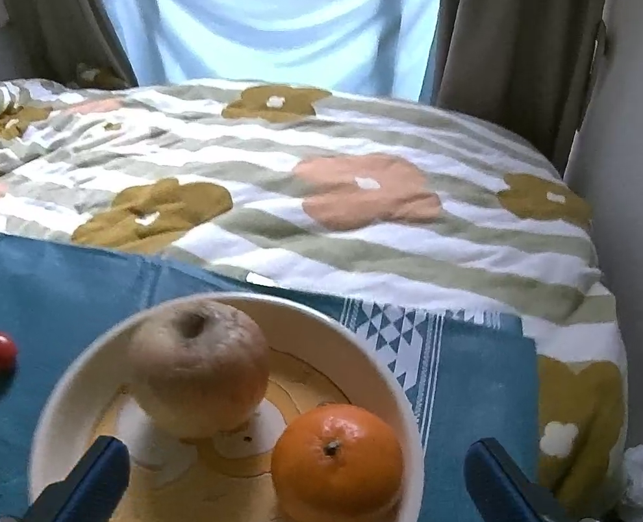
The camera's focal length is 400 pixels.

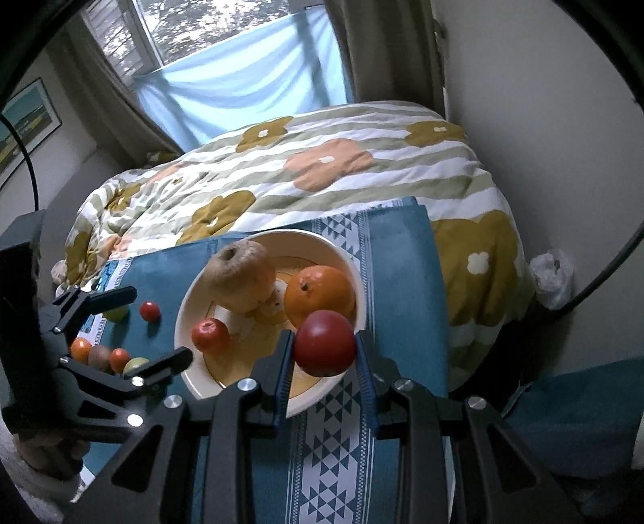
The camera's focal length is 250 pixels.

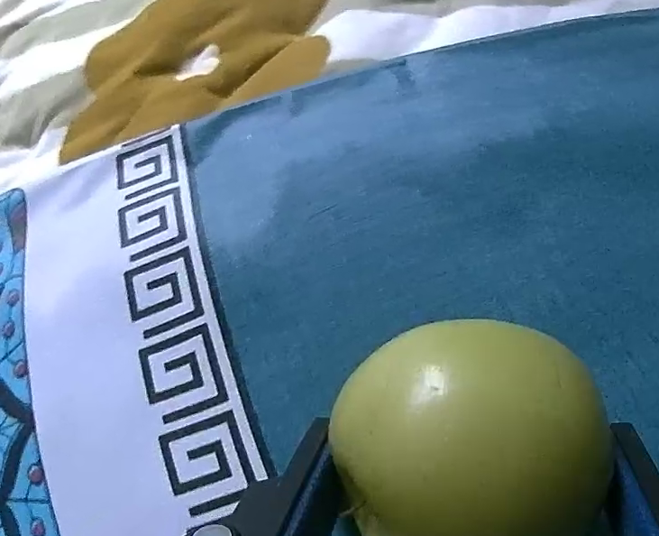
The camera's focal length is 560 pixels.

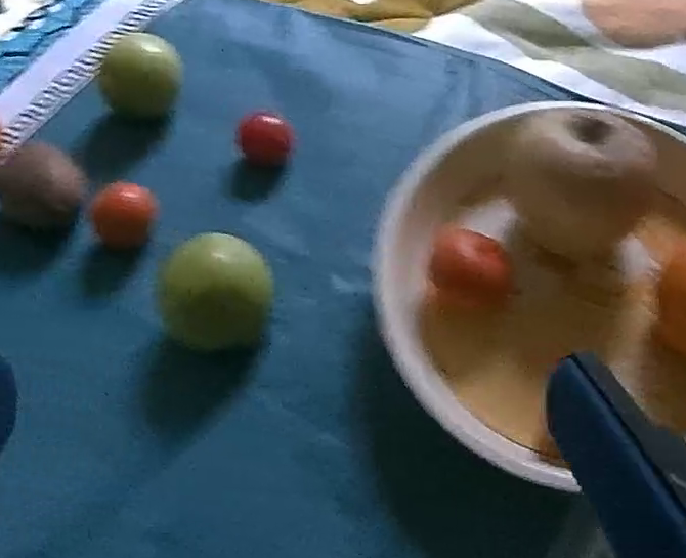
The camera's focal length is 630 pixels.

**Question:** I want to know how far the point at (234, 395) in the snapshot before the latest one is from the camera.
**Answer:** Around 5.5 inches.

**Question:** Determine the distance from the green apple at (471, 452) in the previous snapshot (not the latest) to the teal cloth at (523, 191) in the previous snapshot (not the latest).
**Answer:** 4.1 inches

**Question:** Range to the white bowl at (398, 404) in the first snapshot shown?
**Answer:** It's about 7.4 inches away.

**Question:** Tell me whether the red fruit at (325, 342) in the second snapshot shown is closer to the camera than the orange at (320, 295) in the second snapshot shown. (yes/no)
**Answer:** Yes

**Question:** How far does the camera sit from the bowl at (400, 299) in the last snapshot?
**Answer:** Roughly 10.7 inches from the viewpoint.

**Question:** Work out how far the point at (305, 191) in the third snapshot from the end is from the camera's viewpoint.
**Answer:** It's 26.6 inches away.

